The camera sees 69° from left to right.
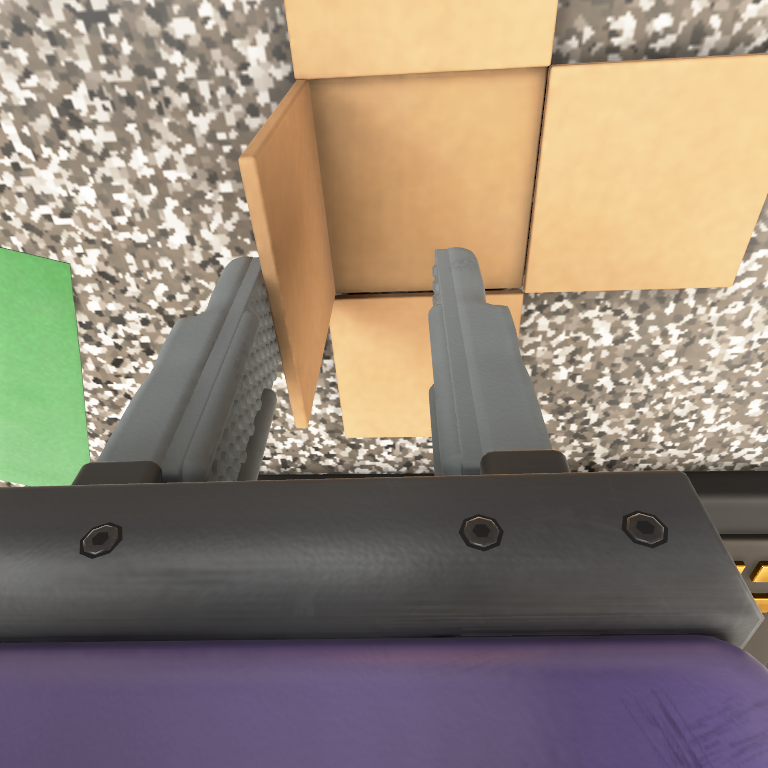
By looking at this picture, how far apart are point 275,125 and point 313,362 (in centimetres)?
7.0

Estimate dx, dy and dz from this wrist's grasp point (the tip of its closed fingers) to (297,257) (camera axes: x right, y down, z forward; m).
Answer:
(-0.017, -0.013, 0.006)

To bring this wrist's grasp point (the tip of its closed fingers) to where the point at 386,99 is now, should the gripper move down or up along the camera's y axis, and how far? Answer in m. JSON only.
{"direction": "up", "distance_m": 0.070}

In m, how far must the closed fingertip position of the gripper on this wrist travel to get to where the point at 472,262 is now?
0.035

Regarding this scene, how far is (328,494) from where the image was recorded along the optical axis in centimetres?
6.7

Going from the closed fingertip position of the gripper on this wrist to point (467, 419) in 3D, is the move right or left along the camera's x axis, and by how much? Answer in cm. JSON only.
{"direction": "right", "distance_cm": 2.2}

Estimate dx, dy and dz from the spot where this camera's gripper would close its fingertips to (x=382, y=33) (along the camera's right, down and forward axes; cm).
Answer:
(0.8, -8.2, 1.6)

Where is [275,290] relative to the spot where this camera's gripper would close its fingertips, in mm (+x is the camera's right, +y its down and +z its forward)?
(-19, 0, -13)

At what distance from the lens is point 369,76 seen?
0.586 ft

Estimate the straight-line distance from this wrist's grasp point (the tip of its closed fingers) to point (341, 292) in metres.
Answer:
0.080

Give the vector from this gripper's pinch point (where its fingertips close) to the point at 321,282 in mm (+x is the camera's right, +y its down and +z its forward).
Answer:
(-14, -13, 44)

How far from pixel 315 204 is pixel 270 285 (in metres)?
0.062

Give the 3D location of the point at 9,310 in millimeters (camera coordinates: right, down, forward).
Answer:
(-167, -33, 248)

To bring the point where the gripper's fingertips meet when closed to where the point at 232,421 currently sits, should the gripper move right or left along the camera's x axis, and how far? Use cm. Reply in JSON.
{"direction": "left", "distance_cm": 2.2}

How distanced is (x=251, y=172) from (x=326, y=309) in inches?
3.45

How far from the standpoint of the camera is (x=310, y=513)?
0.065m

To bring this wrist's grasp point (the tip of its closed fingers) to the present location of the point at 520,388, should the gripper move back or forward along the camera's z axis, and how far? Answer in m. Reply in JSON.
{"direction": "back", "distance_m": 0.056}

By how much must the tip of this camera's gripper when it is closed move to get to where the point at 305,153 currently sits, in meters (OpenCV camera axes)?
(-0.016, -0.048, 0.020)

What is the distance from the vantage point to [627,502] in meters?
0.064

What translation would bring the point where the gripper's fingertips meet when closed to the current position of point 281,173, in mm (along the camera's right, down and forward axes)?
(-18, -30, -11)
